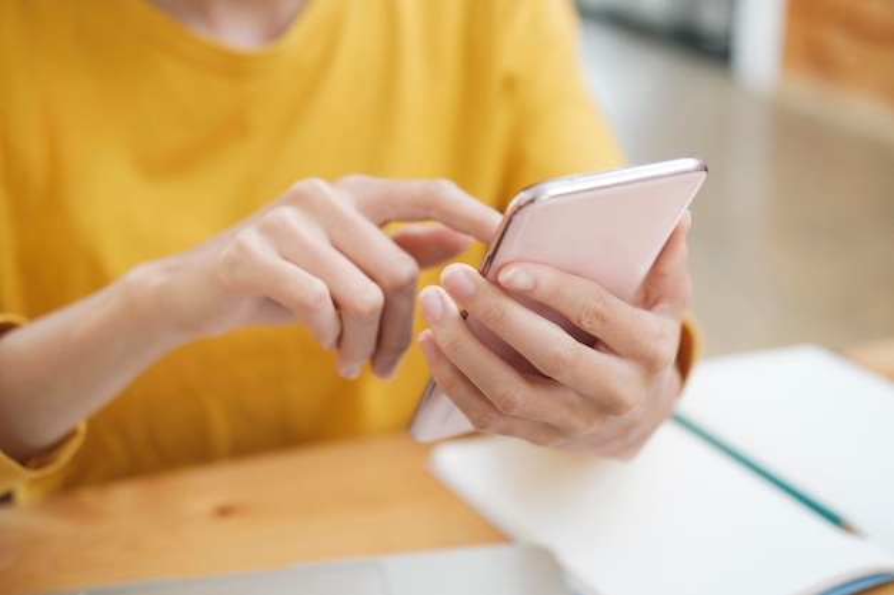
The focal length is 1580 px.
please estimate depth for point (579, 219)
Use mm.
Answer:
563
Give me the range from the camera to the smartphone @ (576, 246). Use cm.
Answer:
57.6
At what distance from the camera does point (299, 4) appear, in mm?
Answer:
835
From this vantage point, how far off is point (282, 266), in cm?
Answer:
61.8
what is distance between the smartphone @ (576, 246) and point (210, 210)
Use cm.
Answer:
29.1
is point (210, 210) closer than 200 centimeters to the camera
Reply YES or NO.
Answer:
YES
